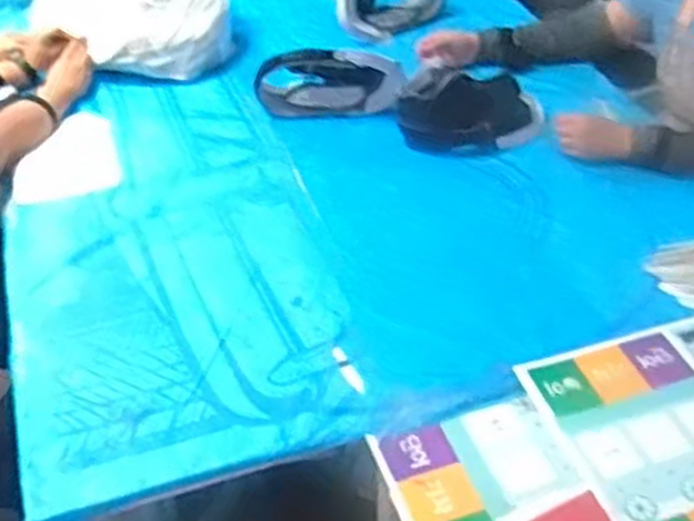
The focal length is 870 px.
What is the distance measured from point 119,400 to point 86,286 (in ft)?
0.84

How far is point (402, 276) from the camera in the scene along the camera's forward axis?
136.9 centimetres

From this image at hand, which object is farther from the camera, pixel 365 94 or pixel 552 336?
pixel 365 94

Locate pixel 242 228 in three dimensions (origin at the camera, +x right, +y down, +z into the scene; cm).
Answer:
(-17.4, -5.4, 145.6)

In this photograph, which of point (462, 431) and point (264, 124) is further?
point (264, 124)

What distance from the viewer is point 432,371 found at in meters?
1.21

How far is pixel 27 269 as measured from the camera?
1399mm

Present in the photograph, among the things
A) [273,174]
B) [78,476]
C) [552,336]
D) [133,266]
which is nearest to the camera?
[78,476]

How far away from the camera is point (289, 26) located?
6.735 ft

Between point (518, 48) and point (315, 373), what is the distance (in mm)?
981

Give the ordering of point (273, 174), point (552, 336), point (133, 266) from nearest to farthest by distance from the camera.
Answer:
point (552, 336) → point (133, 266) → point (273, 174)

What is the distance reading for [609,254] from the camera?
1.39 meters

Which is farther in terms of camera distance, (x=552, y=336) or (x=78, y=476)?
(x=552, y=336)

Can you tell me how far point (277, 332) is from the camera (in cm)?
127.4

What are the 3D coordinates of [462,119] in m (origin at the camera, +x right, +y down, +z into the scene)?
(0.215, -0.262, 1.606)

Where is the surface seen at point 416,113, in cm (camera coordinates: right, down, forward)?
(13.3, -27.8, 164.3)

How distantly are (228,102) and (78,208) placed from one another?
0.41 meters

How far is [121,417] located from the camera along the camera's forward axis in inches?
45.84

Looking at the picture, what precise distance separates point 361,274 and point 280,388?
10.26 inches

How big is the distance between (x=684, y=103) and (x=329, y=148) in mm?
706

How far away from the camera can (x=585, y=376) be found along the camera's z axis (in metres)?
1.19

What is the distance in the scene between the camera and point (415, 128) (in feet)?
5.38

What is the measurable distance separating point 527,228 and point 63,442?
2.624 feet
